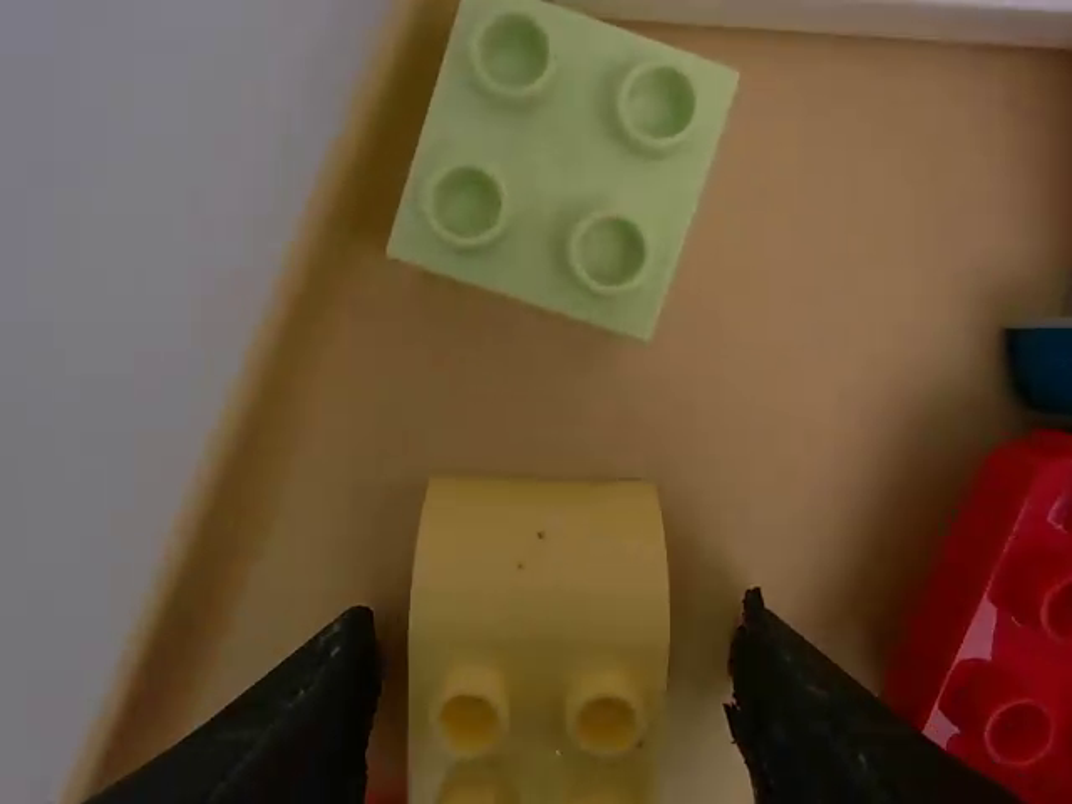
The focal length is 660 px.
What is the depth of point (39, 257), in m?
0.093
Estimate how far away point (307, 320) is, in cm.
9.2
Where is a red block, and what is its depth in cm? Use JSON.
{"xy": [1004, 647], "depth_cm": 8.1}
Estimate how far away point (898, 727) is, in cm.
6.2
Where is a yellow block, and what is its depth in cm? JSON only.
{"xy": [541, 568], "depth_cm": 7.9}
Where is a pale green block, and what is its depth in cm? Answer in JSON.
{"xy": [561, 159], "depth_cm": 7.2}
